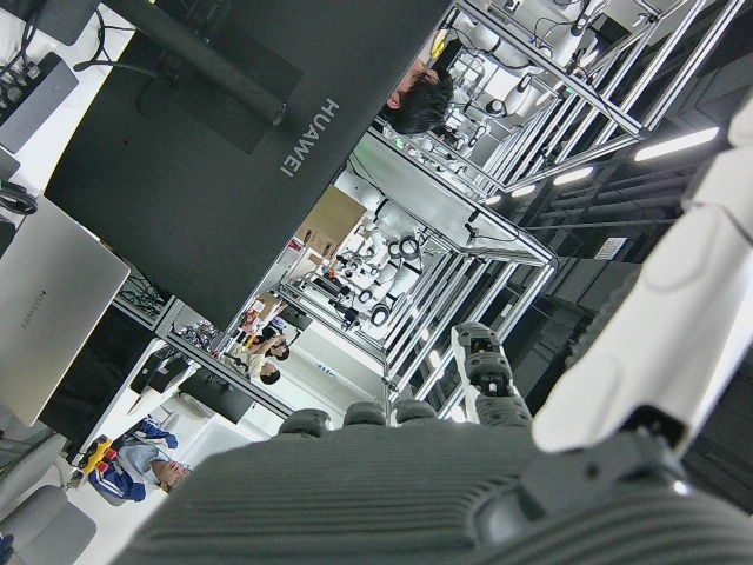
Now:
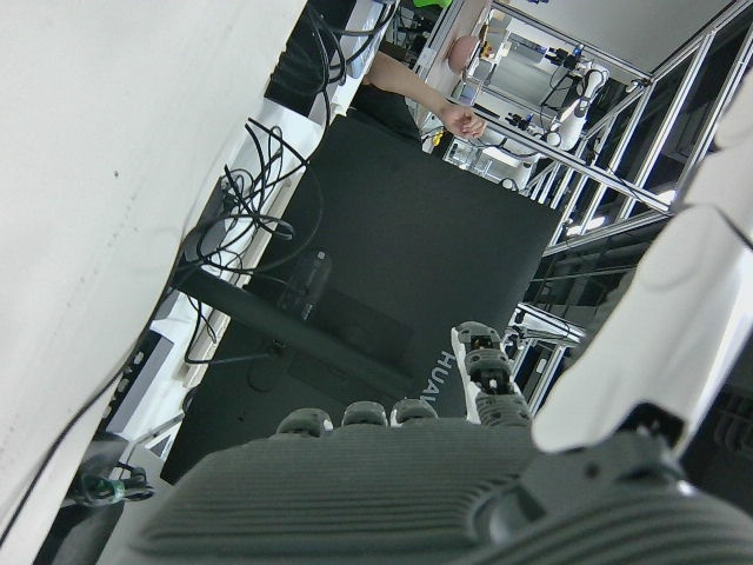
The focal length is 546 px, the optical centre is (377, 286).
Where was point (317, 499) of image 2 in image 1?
on the gripper
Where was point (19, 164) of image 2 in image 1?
out of view
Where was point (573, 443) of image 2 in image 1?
on the gripper
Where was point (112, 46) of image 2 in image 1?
out of view
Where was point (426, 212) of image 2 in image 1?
out of view
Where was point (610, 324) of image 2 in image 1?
on the gripper
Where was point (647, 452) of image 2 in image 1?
on the gripper
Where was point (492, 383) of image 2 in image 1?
on the gripper
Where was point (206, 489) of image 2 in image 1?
on the gripper
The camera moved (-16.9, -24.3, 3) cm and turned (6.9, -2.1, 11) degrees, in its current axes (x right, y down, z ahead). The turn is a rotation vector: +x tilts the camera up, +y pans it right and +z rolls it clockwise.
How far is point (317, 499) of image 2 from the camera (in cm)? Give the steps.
Same point in image 1: it moves with the camera, so can't triangulate
Depth by eye ≈ 8.9 cm
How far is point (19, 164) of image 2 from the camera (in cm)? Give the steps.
Same point in image 1: out of view, so can't triangulate
Depth by eye ≈ 23.1 cm
